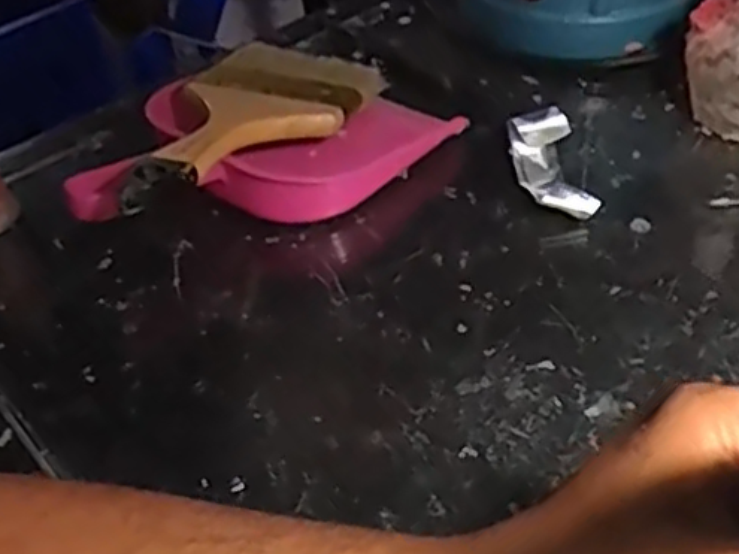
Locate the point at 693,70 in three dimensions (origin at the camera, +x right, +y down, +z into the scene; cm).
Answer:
(17.9, -11.3, 49.8)

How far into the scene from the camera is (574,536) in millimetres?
239

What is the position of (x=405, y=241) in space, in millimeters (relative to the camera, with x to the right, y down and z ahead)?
(19, -19, 478)

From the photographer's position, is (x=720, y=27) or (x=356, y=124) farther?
(x=356, y=124)

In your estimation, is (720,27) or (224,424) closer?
(224,424)

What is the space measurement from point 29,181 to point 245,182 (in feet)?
0.458

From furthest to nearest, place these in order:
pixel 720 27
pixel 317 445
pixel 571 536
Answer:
pixel 720 27 → pixel 317 445 → pixel 571 536

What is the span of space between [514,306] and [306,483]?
0.136m

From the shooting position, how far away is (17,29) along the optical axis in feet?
2.667

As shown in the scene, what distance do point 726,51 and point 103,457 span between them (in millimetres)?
374

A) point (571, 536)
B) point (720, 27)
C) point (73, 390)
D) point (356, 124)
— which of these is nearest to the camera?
point (571, 536)

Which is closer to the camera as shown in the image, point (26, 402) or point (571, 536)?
point (571, 536)

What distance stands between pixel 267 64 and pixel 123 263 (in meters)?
0.157

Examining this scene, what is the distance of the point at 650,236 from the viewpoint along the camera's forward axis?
45.8 cm

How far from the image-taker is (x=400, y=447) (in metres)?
0.374

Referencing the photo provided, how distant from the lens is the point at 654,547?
0.736ft

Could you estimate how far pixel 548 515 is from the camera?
0.248 meters

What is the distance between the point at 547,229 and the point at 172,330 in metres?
0.199

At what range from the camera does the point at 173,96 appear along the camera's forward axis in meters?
0.540

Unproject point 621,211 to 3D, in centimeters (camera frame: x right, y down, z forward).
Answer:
(13.4, -3.4, 47.5)

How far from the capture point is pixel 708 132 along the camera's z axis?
20.26 inches

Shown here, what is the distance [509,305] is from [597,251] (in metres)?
0.061

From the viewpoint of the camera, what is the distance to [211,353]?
0.430m
